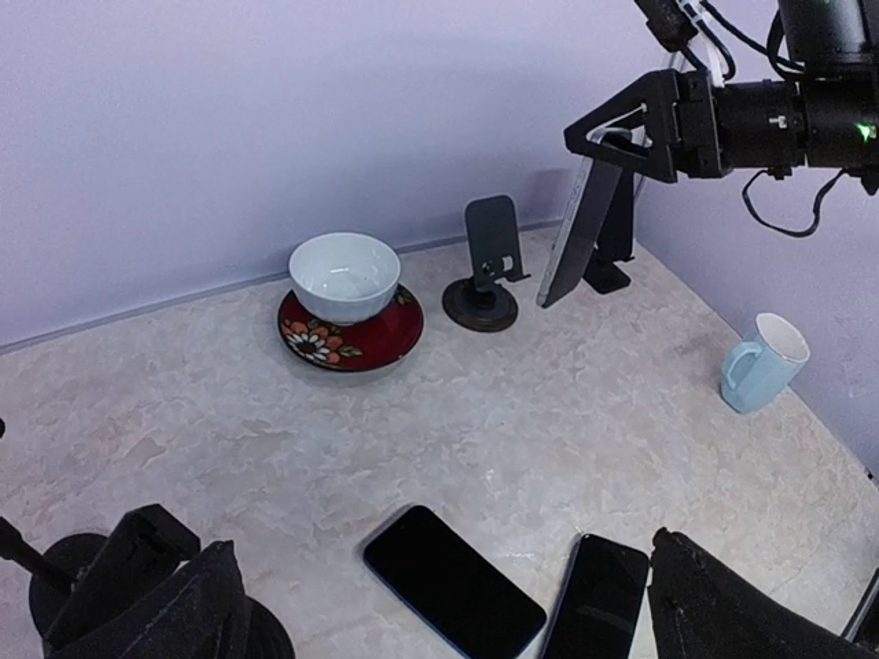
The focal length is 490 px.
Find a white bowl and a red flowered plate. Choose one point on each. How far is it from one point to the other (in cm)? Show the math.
White bowl: at (346, 273), depth ≈ 54.2 cm
Red flowered plate: at (379, 342), depth ≈ 51.6 cm
Gap in the image plane ≈ 8.7 cm
Depth gap = 54.2 − 51.6 = 2.6 cm
Total distance = √(gap in the image plane² + depth gap²) = √(8.7² + 2.6²) = 9.1 cm
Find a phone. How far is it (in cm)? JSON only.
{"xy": [419, 556], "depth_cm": 35.5}
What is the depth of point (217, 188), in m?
0.49
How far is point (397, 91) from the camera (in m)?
0.52
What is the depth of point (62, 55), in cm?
29.9
